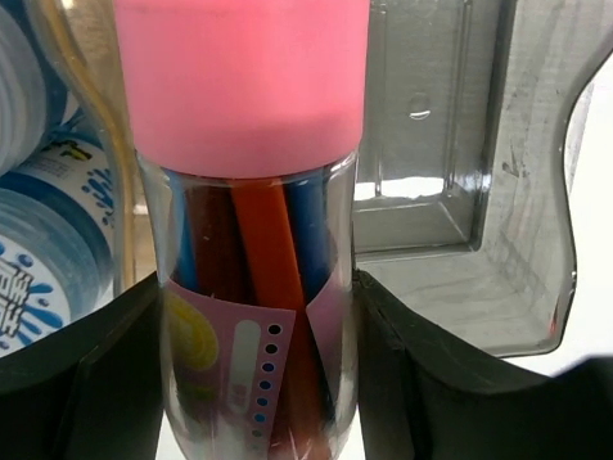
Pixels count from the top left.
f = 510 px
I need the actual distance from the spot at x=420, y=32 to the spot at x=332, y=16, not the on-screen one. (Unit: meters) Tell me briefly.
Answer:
Around 0.122 meters.
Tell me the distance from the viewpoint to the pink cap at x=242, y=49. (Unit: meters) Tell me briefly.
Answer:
About 0.081 meters from the camera.
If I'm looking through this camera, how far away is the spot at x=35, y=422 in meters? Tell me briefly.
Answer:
Somewhere near 0.062 meters.
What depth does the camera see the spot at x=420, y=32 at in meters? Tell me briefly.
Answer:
It's about 0.192 meters away.
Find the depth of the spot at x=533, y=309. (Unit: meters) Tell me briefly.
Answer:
The spot at x=533, y=309 sits about 0.200 meters away.
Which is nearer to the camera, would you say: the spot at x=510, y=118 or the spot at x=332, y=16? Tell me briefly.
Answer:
The spot at x=332, y=16 is in front.
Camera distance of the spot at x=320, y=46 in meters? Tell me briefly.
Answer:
The depth is 0.084 meters.
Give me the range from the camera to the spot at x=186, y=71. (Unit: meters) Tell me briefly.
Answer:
Its depth is about 0.083 meters.
